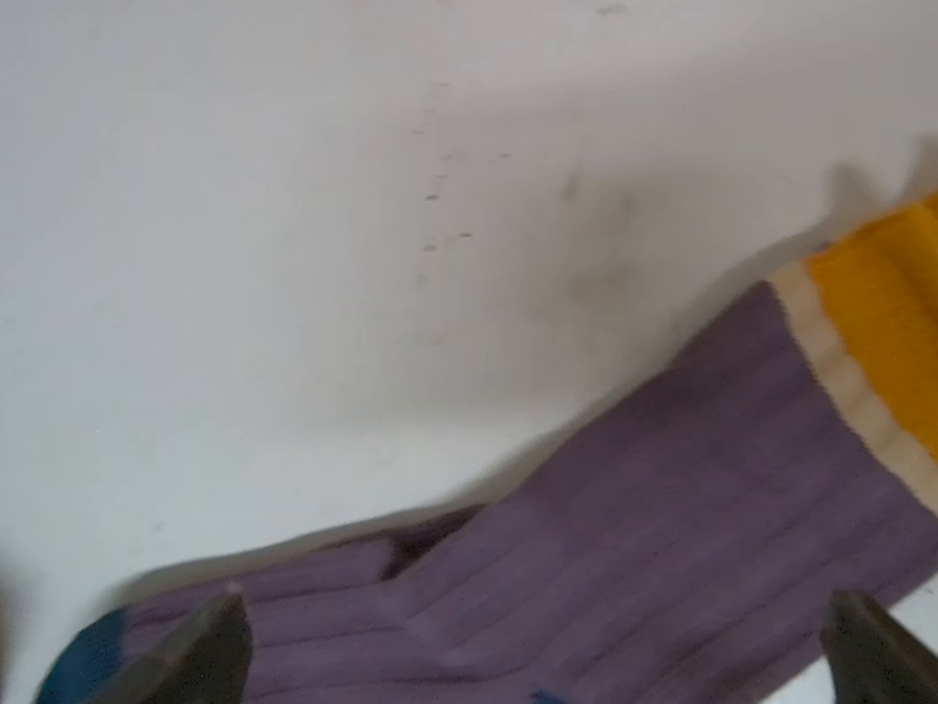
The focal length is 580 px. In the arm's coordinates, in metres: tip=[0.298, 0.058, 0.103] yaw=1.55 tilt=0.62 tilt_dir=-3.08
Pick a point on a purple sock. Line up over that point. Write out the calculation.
Purple sock: at (583, 556)
Going straight down, the gripper lands at: (545, 520)
Gap right in the image ≈ 0.011 m
Gap up in the image ≈ -0.010 m
Image right, in the arm's axes = (cos(yaw), sin(yaw)) = (cos(1.55), sin(1.55)) = (0.021, 1.000)
Image up, in the arm's axes = (-sin(yaw), cos(yaw)) = (-1.000, 0.021)
Move = gap right * image right + gap up * image up = 0.011 * (0.021, 1.000) + (-0.010) * (-1.000, 0.021) = (0.010, 0.011) m
Goal = tip + move = (0.298, 0.058) + (0.010, 0.011) = (0.308, 0.069) m
Length of the move = sqrt(0.010^2 + 0.011^2) = 0.015 m
Lined up to begin with (within 0.02 m)? 0.015 < 0.02, so yes
